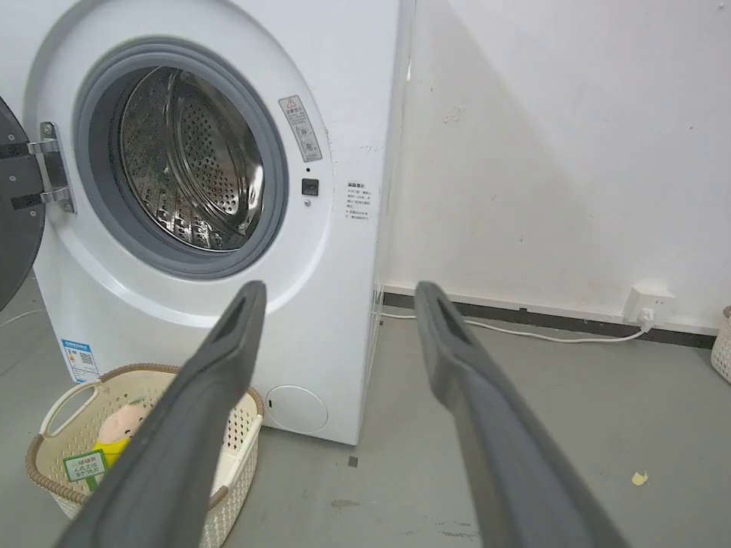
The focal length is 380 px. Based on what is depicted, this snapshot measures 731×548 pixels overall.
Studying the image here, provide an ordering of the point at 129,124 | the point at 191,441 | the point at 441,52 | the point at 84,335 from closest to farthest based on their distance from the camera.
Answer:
the point at 191,441, the point at 129,124, the point at 84,335, the point at 441,52

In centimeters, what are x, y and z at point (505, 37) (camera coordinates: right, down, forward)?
(30.1, -51.3, 82.4)

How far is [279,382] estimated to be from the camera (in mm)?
624

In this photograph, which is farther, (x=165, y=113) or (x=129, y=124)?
(x=165, y=113)

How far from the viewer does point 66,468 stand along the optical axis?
46.0 centimetres

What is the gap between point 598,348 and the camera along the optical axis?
1.044m

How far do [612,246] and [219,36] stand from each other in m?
0.999

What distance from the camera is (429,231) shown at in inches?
40.76

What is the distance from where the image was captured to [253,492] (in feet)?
1.969

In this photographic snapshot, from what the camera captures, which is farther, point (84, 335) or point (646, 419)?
point (646, 419)

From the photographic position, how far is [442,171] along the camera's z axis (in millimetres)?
964

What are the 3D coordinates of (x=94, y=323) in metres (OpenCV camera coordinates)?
(-0.497, 0.090, 0.635)

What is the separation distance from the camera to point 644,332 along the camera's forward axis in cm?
107.5

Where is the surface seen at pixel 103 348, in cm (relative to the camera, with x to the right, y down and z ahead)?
(-49.7, 14.1, 66.0)

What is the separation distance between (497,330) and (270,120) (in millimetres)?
869

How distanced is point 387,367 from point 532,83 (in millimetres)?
728

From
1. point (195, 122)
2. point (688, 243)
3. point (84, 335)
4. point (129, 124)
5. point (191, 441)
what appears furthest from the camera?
point (688, 243)

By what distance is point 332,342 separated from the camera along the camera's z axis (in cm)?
57.1

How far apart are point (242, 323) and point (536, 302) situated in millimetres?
1112

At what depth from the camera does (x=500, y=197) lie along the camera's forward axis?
0.973 metres

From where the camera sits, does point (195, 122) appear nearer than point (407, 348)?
Yes

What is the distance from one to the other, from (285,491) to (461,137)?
2.766ft

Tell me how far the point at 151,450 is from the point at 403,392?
0.826 m
